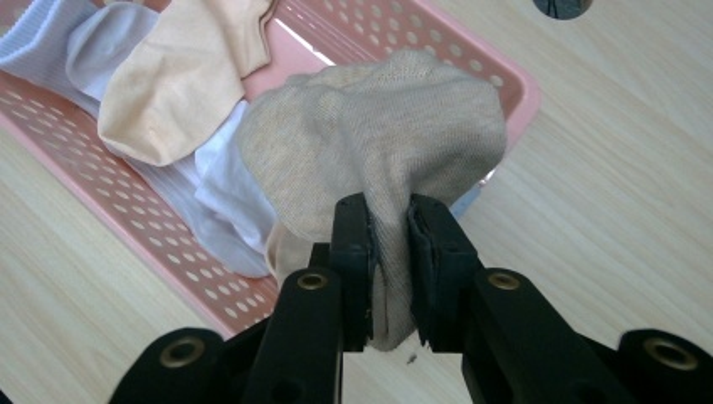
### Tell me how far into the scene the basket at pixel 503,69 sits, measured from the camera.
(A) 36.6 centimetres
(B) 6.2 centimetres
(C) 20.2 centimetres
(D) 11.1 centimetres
C

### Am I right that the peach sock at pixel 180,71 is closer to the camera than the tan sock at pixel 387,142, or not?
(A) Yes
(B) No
B

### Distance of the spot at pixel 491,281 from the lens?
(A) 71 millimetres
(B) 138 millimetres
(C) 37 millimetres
A

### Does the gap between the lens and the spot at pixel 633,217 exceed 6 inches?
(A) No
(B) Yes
B

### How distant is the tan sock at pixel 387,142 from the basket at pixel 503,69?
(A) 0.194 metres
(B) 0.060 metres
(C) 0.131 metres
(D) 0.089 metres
C

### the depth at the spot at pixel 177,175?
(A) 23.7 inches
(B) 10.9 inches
B

